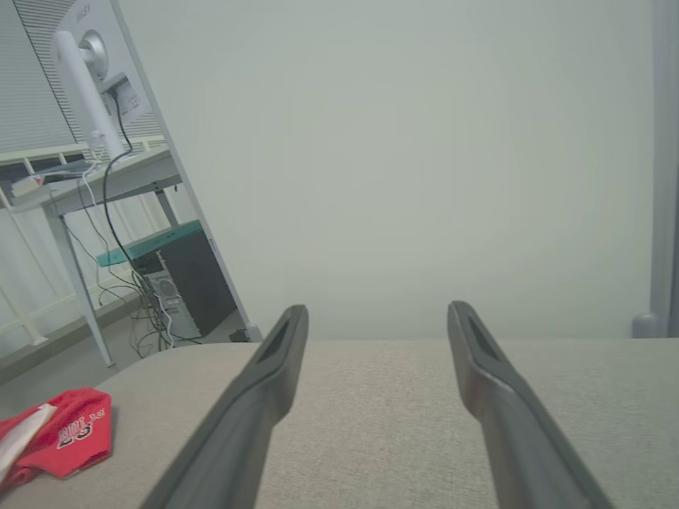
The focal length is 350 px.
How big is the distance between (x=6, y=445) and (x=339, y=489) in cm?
41.3

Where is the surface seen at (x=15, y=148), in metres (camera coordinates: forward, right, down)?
(2.250, -1.933, -0.633)

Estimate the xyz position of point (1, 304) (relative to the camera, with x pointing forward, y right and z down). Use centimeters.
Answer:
(226.1, -209.2, 31.1)

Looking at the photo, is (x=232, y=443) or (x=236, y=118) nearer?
(x=232, y=443)

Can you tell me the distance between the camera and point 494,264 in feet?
2.159

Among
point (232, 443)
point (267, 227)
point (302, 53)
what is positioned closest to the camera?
point (232, 443)

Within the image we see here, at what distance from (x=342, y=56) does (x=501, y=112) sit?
30.0 centimetres

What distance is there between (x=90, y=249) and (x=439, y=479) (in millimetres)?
3185

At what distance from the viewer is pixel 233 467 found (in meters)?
0.061

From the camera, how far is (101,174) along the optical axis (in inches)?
45.35

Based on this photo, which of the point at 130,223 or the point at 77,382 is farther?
the point at 130,223

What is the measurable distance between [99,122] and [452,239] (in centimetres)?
105.3

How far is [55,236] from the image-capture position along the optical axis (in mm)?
1587

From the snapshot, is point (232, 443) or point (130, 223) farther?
point (130, 223)

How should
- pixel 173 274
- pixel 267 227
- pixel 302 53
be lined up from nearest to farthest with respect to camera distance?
pixel 302 53, pixel 267 227, pixel 173 274

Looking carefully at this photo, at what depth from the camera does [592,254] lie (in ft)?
1.876

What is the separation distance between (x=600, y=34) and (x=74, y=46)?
124.4 cm

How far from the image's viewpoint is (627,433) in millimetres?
233

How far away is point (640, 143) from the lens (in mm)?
494

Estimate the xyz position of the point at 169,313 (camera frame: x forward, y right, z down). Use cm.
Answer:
(178.7, -84.1, 29.7)

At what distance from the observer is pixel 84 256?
107.42 inches

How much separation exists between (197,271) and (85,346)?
43.99 inches

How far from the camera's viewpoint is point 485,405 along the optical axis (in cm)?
7.4
